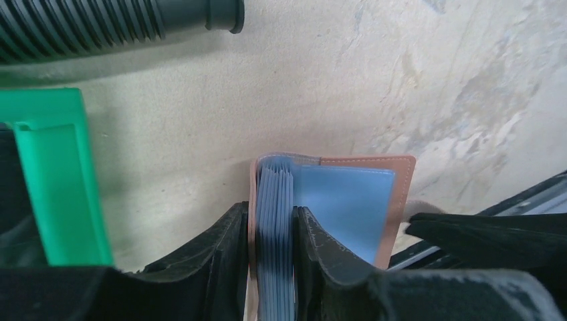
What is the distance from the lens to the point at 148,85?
0.547ft

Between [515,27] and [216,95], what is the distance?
12.50 inches

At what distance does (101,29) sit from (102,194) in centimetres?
9.8

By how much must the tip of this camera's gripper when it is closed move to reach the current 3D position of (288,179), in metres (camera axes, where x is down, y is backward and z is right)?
(-0.015, -0.011, 0.008)

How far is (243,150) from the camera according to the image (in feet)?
0.667

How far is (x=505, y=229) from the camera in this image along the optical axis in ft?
0.446

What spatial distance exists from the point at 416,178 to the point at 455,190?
74 mm

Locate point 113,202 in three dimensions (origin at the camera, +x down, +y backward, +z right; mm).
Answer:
(25, -176, -108)

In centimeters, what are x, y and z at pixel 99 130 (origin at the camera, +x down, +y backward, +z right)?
(-1.9, -16.2, -10.7)

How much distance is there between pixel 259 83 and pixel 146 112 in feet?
0.240

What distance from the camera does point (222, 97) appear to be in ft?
0.614

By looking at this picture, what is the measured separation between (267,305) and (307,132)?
0.414ft

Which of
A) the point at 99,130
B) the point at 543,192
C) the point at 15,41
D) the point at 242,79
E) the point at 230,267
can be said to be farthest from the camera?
the point at 543,192

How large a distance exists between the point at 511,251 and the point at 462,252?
24 millimetres

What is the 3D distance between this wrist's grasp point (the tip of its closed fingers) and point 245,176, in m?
0.068

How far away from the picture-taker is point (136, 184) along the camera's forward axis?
0.587ft

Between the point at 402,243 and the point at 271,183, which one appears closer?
the point at 271,183

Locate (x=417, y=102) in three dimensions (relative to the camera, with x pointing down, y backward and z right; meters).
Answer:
(-0.056, -0.264, 0.120)

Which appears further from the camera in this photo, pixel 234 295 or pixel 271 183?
pixel 271 183

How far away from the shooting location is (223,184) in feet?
0.670

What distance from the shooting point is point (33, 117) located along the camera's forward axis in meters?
0.112

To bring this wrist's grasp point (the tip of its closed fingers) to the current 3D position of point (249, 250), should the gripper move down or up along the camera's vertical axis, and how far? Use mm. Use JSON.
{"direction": "down", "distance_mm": 19}

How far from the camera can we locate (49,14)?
10.9 cm

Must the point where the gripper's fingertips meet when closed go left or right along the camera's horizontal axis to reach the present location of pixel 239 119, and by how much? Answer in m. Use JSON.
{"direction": "left", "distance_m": 0.025}

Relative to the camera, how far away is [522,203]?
41.0cm

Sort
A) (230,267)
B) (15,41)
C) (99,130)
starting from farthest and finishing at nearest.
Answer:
(99,130), (15,41), (230,267)

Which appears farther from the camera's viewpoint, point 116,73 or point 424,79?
point 424,79
